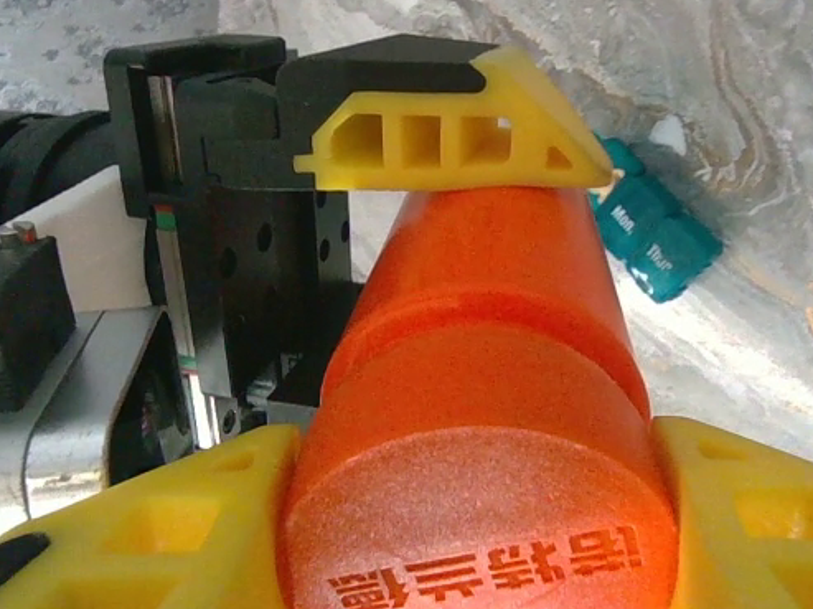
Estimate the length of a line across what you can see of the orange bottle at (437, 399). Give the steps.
True size ≈ 4.7 cm
Endpoints: (322, 399), (647, 399)
Apparent size = 647 − 322 = 325 px
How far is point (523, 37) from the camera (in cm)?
38.6
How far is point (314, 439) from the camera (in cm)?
7.9
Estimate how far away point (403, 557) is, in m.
0.073
